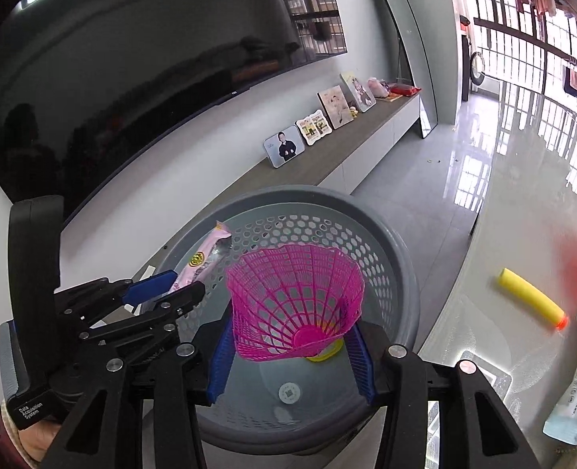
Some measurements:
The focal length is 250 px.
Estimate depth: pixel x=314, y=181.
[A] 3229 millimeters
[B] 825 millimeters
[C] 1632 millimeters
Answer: [B] 825 millimeters
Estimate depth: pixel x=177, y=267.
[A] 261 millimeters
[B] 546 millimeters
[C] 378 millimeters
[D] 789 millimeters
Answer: [A] 261 millimeters
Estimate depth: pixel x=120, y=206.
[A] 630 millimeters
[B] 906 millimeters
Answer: [A] 630 millimeters
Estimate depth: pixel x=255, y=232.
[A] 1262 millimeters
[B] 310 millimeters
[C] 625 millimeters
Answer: [B] 310 millimeters
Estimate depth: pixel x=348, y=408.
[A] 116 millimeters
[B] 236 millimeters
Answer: [A] 116 millimeters
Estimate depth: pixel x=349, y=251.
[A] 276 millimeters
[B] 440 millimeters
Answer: [A] 276 millimeters
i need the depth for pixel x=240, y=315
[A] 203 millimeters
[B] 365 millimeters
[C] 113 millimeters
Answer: [C] 113 millimeters
